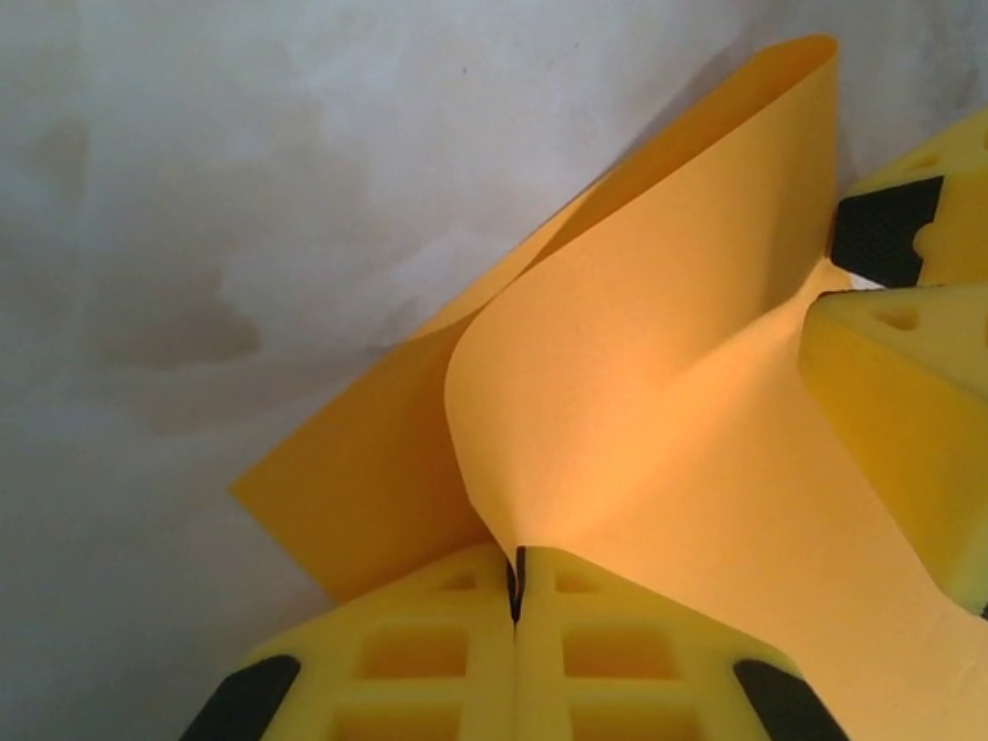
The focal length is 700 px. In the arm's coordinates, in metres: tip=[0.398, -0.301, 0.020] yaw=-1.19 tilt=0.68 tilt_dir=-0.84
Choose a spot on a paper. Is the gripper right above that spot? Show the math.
Paper: pixel (615, 402)
Spot straight below the gripper: (504, 575)
Gap right in the picture ≈ 0.017 m
Gap up in the picture ≈ 0.022 m
Picture right, in the arm's axes = (cos(yaw), sin(yaw)) = (cos(-1.19), sin(-1.19)) = (0.372, -0.928)
Picture up, in the arm's axes = (-sin(yaw), cos(yaw)) = (0.928, 0.372)
Move = gap right × picture right + gap up × picture up = 0.017 × (0.372, -0.928) + 0.022 × (0.928, 0.372) = (0.027, -0.008) m
New position = tip + move = (0.398, -0.301) + (0.027, -0.008) = (0.425, -0.309) m
Length of the move = √(0.027² + (-0.008)²) = 0.028 m
Lined up (within 0.02 m)? 0.028 ≥ 0.02, so no
